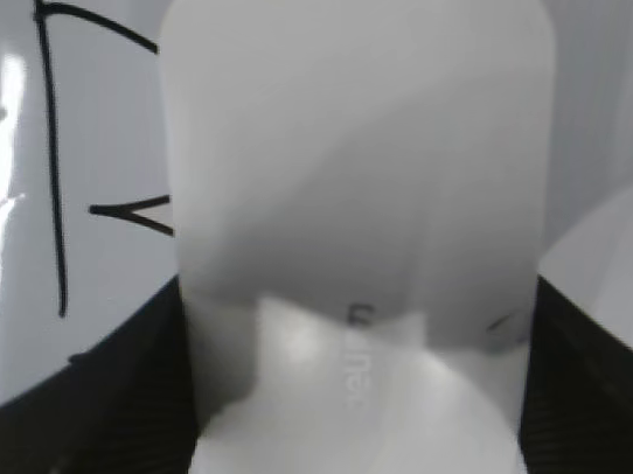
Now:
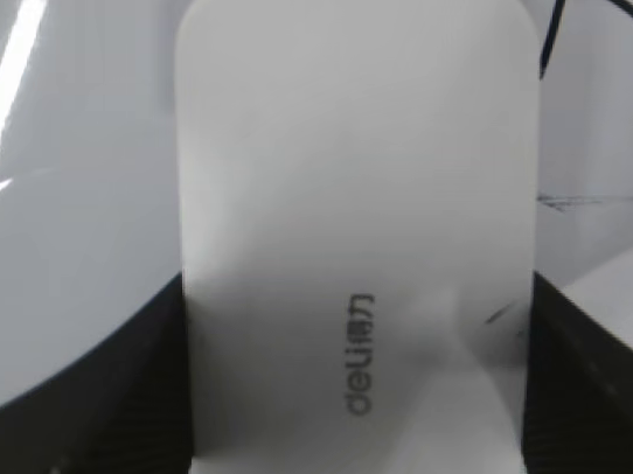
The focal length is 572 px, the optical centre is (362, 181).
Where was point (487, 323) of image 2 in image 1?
moved
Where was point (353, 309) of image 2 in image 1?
moved
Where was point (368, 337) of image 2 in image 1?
moved
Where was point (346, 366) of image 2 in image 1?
moved
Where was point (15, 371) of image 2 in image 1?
out of view
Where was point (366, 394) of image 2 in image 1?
moved
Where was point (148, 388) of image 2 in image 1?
on the gripper
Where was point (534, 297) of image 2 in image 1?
on the gripper
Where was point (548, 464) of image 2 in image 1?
on the gripper
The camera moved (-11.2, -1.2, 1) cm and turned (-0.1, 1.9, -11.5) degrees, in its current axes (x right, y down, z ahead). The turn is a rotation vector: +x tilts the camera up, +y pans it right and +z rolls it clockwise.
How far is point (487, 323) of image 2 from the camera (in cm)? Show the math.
Match in image 1: it moved, so can't triangulate
Depth by eye ≈ 10.1 cm
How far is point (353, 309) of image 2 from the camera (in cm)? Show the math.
Match in image 1: it moved, so can't triangulate
Depth by eye ≈ 9.9 cm
